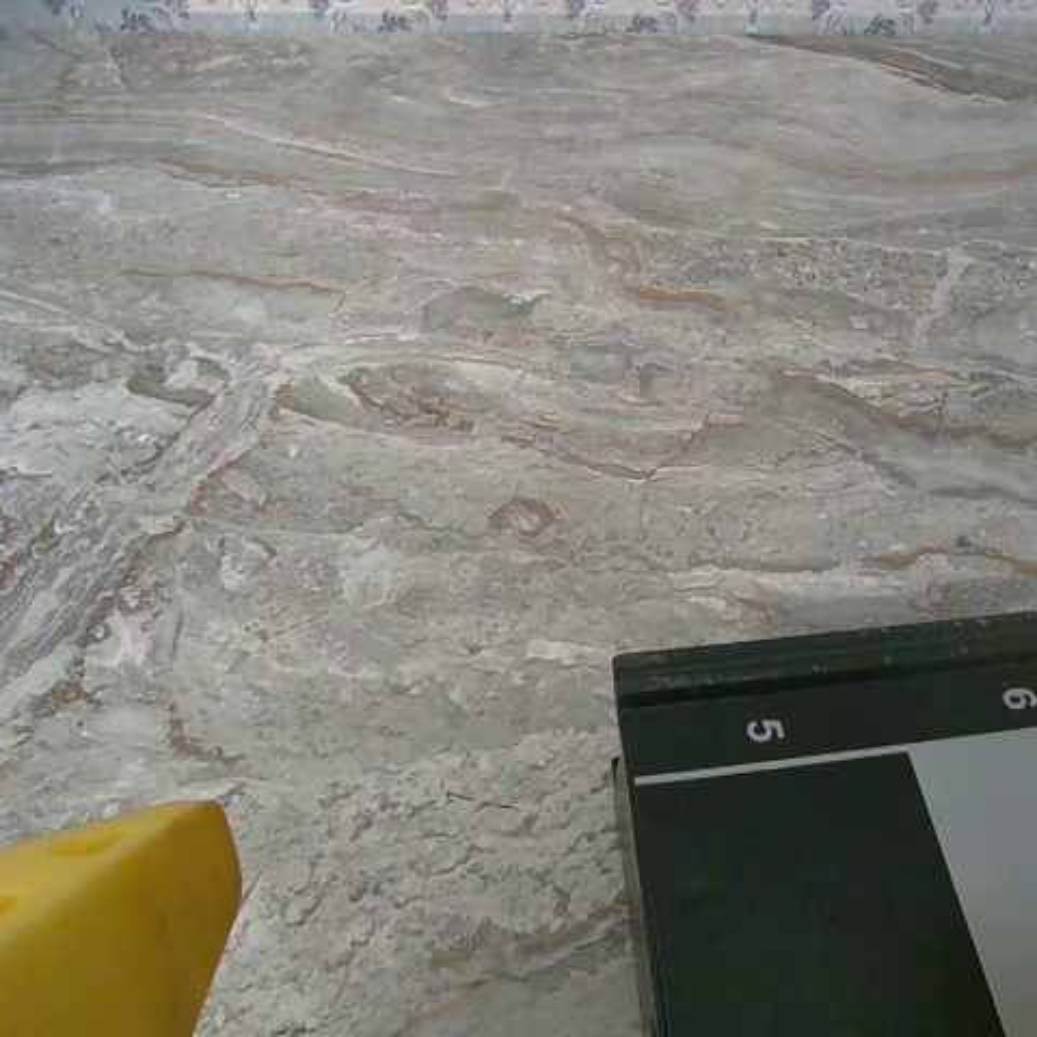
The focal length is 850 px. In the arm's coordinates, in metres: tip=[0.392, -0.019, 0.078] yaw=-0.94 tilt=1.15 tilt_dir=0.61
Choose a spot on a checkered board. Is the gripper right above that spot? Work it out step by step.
Checkered board: pixel (815, 886)
Where the gripper would land: (647, 894)
Offset right in the image ≈ 0.022 m
Offset up in the image ≈ 0.001 m
Image right, in the arm's axes = (cos(yaw), sin(yaw)) = (cos(-0.94), sin(-0.94)) = (0.590, -0.808)
Image up, in the arm's axes = (-sin(yaw), cos(yaw)) = (0.808, 0.590)
Move = offset right * image right + offset up * image up = 0.022 * (0.590, -0.808) + 0.001 * (0.808, 0.590) = (0.014, -0.017) m
New position = tip + move = (0.392, -0.019) + (0.014, -0.017) = (0.406, -0.036) m
Length of the move = sqrt(0.014^2 + (-0.017)^2) = 0.022 m
Lined up (within 0.02 m)? 0.022 >= 0.02, so no
